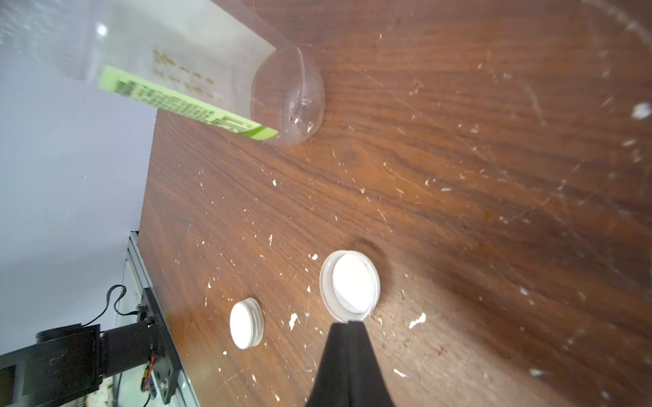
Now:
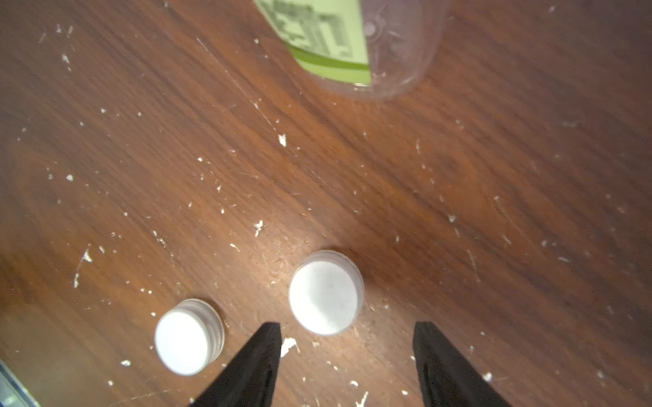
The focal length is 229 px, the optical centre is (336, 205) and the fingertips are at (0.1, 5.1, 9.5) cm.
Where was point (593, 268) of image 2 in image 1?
[472, 187]
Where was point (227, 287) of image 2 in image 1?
[261, 285]
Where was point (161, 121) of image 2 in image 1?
[230, 197]
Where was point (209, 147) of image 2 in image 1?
[247, 201]
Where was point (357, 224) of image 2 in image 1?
[313, 217]
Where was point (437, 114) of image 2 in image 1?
[339, 129]
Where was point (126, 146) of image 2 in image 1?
[220, 216]
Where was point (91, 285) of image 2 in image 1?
[211, 303]
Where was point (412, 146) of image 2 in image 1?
[331, 154]
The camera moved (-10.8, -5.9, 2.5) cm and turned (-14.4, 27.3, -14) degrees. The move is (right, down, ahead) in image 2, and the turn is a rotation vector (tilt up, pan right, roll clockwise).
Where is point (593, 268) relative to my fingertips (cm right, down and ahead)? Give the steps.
Same point in image 1: (472, 187)
Lens distortion: small
Corrected for the turn = (472, 187) rotated by (14.4, -27.3, 14) degrees = (359, 151)
Shift in x = 359 - 593 = -234 px
Pixels from centre = 359 - 336 = 23 px
Depth = (focal length · move right - pixels from centre · move ahead) / shift = (229 · (-10.8) - 23 · 2.5) / (-234) = (-2473.2 - 57.5) / (-234) = -2530.7 / (-234) = 10.8 cm
Right of the camera ≈ 12.1 cm
Down from the camera ≈ 2.8 cm
From the fingertips = (right, down, depth) - fingertips = (12.1, 2.8, 10.8) - (0.1, 5.1, 9.5) = (12.0, -2.3, 1.3) cm
Is that point where the fingertips would close? no
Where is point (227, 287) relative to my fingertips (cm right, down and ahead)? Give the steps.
Same point in image 1: (261, 285)
Lens distortion: small
Corrected for the turn = (261, 285) rotated by (14.4, -27.3, 14) degrees = (96, 199)
Shift in x = 96 - 227 = -131 px
Pixels from centre = 96 - 336 = -240 px
Depth = (focal length · move right - pixels from centre · move ahead) / shift = (229 · (-10.8) - (-240) · 2.5) / (-131) = (-2473.2 - (-600)) / (-131) = -1873.2 / (-131) = 14.3 cm
Right of the camera ≈ -6.9 cm
Down from the camera ≈ 4.8 cm
From the fingertips = (right, down, depth) - fingertips = (-6.9, 4.8, 14.3) - (0.1, 5.1, 9.5) = (-7.0, -0.3, 4.8) cm
Is that point where the fingertips would close? no
